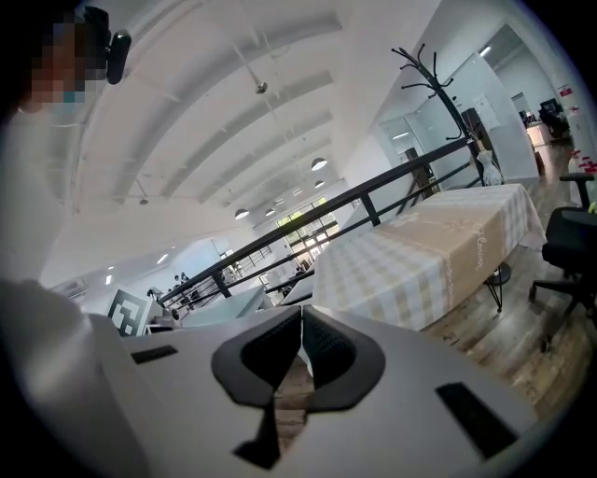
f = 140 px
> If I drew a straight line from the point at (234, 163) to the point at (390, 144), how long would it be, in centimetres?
409.0 cm
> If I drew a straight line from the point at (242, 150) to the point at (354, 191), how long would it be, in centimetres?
362.7 cm
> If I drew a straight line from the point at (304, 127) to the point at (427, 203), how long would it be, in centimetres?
405.8 cm
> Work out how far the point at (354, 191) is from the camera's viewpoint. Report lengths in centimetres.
81.2 cm
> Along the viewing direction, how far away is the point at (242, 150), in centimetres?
319.5 cm
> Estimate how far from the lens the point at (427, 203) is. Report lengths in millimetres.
655 mm
